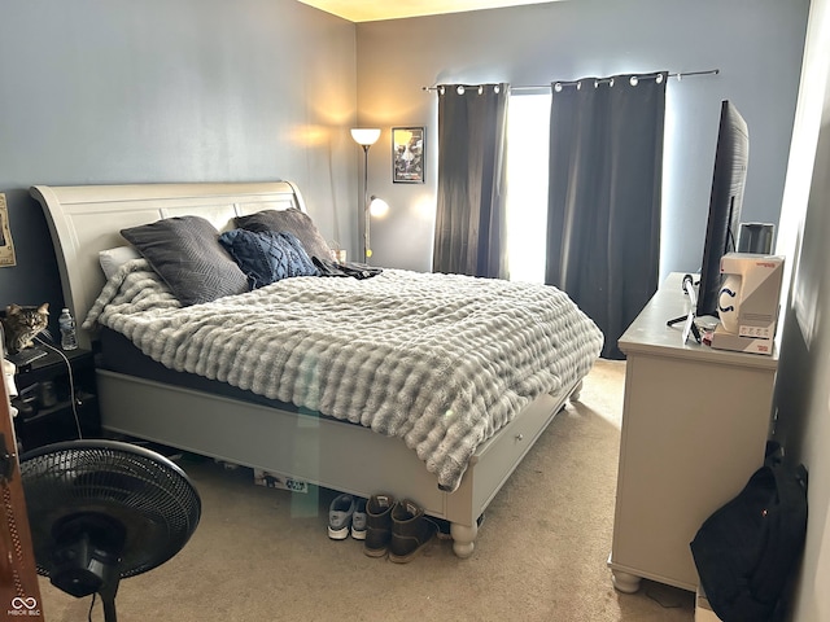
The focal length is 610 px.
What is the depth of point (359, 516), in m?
2.20
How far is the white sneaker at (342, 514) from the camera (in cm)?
220.9
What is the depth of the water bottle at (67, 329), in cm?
261.3
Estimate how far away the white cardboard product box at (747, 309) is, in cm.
161.5
